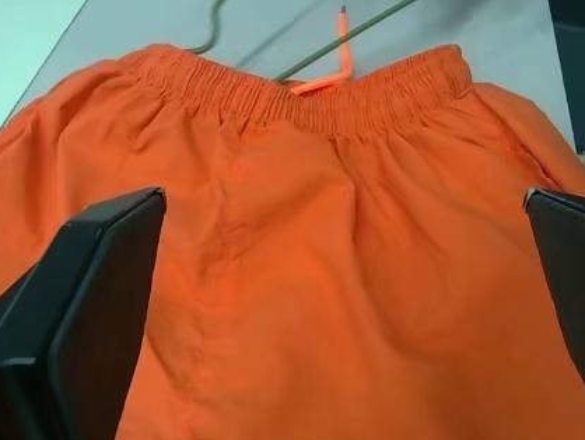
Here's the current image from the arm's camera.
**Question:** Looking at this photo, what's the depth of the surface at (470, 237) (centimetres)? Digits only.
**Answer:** 25.8

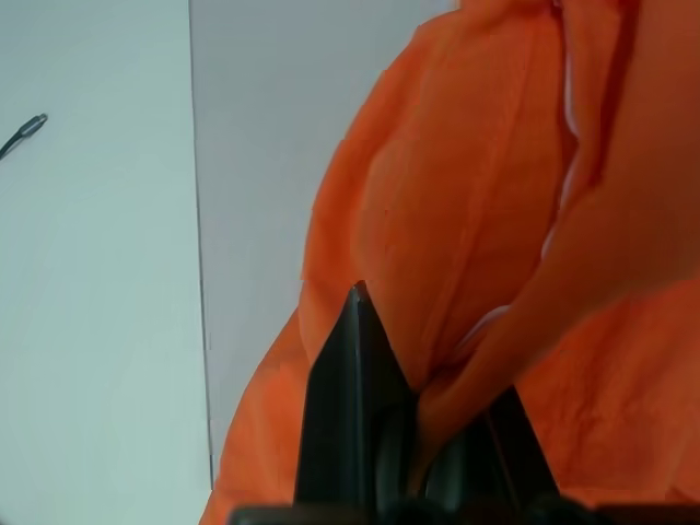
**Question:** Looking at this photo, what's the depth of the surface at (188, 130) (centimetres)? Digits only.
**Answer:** 30.8

